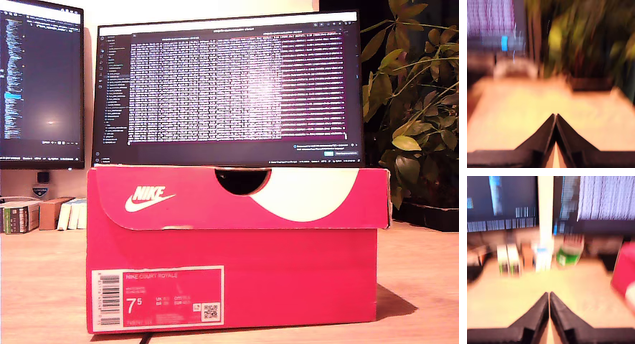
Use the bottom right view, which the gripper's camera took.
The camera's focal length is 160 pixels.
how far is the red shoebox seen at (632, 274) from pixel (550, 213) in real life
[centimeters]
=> My estimate is 34.8cm.
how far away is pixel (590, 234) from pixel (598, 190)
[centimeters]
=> Around 12.8cm.
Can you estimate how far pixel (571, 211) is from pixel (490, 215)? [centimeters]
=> Around 25.2cm, point to point.
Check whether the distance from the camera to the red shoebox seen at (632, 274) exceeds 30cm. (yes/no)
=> yes
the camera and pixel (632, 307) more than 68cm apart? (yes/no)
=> no
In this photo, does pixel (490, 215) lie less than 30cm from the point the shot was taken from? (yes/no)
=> no
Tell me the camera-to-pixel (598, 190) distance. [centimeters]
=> 46.7cm.
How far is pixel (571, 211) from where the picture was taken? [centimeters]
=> Its depth is about 49.7cm.
